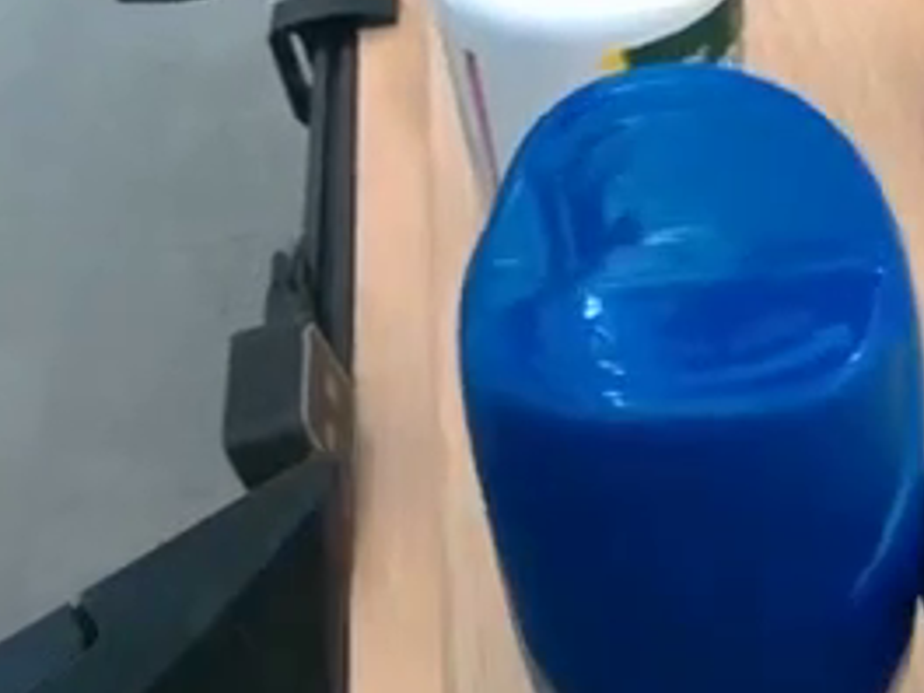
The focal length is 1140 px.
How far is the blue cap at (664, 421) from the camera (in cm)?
8.6
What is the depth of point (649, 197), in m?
0.092
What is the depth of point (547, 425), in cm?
8.1
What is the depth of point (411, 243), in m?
0.405
